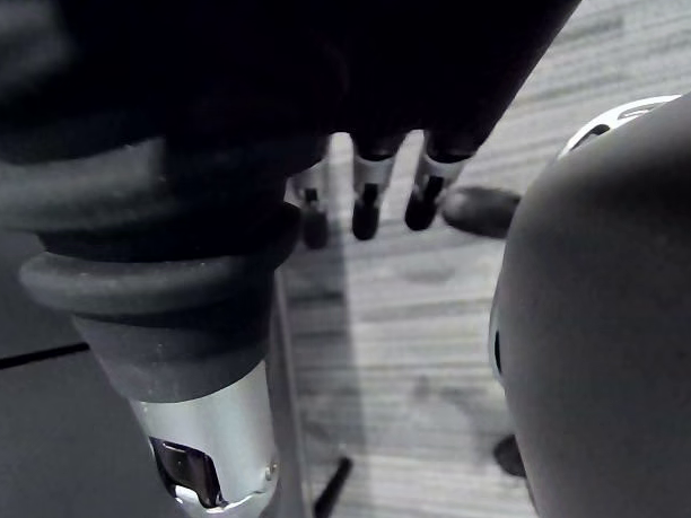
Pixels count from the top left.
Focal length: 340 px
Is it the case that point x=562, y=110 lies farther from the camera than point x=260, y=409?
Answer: yep
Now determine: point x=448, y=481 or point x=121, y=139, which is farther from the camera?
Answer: point x=448, y=481
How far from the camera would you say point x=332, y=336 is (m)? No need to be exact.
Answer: 0.65 m
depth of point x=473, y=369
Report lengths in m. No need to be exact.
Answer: 0.57 m
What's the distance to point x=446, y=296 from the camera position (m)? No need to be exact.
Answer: 0.58 m
